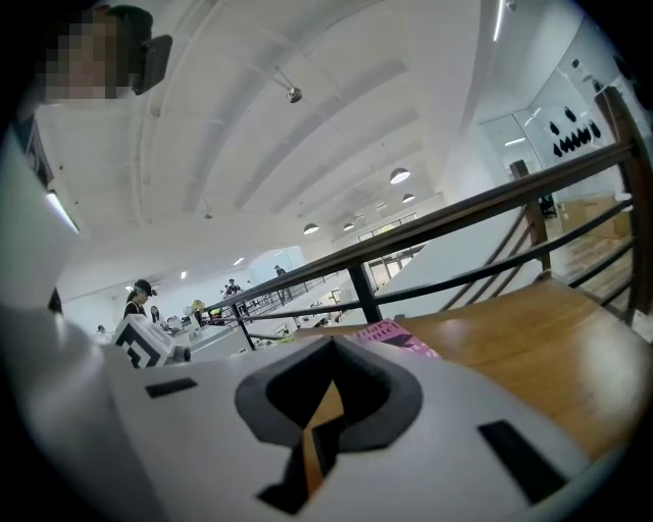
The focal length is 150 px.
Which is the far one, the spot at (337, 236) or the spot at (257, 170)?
spot at (337, 236)

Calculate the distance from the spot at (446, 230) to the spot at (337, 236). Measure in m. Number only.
6.11

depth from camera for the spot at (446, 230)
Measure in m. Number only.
0.40

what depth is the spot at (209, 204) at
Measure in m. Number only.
3.27

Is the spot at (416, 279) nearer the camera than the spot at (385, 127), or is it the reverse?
spot at (416, 279)

